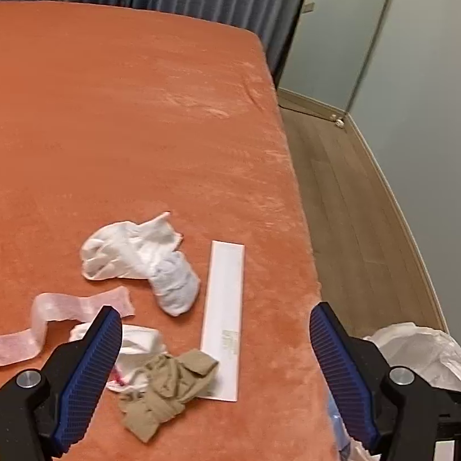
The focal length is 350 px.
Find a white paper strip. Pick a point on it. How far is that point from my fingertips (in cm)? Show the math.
Where the fingertips would meet: pixel (213, 307), depth: about 13.1 cm
White paper strip: pixel (224, 318), depth: about 40.2 cm
Forward = object depth - fingertip depth = 40.2 - 13.1 = 27.1 cm
Right of the fingertips: about 1.3 cm
Down from the fingertips: about 8.6 cm
Straight-line distance = sqrt(forward^2 + right^2 + down^2) = sqrt(27.1^2 + 1.3^2 + 8.6^2) = 28.5 cm
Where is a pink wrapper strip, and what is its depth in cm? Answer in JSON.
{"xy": [44, 321], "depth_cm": 31.4}
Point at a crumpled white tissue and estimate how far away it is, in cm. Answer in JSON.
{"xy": [139, 254], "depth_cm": 42.7}
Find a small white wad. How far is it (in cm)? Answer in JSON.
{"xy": [139, 341], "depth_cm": 31.1}
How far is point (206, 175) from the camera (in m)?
0.584
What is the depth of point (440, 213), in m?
1.167
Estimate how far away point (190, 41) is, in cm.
107.3
